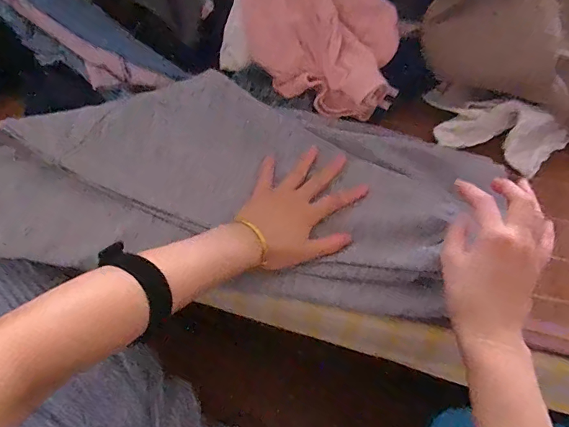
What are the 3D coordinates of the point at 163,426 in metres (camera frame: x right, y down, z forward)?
(-0.132, 0.231, 0.461)

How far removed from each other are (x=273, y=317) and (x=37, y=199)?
29.3 centimetres

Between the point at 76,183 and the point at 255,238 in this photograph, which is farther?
the point at 76,183

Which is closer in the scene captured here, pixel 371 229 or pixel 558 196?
pixel 371 229

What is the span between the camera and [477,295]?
34.5 centimetres

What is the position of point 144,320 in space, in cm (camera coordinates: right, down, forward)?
(-10.7, 8.1, 31.9)

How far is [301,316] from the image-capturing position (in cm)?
46.3

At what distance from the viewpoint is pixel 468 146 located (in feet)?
1.754

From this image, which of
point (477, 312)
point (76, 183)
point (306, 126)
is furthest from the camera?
point (306, 126)

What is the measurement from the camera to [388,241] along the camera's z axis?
1.487ft

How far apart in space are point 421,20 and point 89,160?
43.5cm

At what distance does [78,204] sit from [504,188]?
0.440 m

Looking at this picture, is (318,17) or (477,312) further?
(318,17)

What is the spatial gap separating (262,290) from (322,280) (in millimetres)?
64

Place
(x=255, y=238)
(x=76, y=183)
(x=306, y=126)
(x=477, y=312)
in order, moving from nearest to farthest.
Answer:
(x=477, y=312)
(x=255, y=238)
(x=76, y=183)
(x=306, y=126)

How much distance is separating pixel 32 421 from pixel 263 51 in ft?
1.604

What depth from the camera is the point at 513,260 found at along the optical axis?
344 millimetres

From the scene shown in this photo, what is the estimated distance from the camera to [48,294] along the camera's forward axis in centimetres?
29.2

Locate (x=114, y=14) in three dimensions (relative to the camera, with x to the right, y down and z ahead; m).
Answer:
(-0.224, -0.262, 0.534)

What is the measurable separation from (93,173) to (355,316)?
1.092 feet

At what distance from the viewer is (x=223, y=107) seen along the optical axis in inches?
19.99

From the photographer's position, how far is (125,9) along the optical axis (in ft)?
1.749

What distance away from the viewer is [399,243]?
1.474 ft
